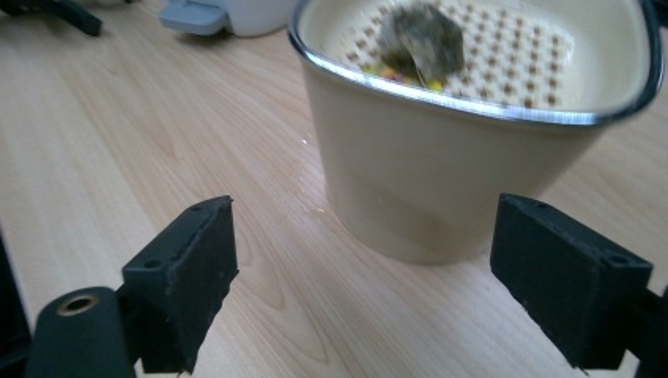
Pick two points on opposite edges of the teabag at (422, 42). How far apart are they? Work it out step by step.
Real size ~ 3.8 cm
Endpoints: (378, 42), (462, 42)
Apparent size = 462 - 378 = 84 px
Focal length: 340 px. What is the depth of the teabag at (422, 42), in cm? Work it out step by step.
Depth = focal length * real size / apparent size = 340 * 3.8 / 84 = 15.4 cm
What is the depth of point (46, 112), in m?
0.305
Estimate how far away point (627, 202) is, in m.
0.239
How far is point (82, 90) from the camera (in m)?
0.323
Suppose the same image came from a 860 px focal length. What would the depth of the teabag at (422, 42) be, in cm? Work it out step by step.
Depth = focal length * real size / apparent size = 860 * 3.8 / 84 = 38.9 cm
